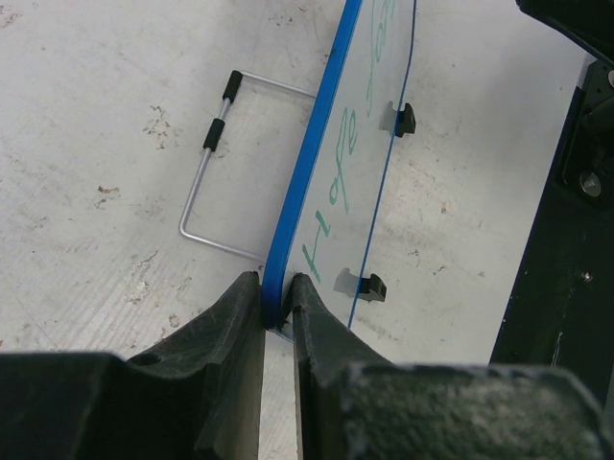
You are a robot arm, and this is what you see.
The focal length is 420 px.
(1) By how much should the gripper move forward to bring its tips level with the board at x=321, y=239? Roughly is fine.
Solution: ~22 mm
(2) How should I move, left or right, to get my gripper in line with the board?
Solution: Right
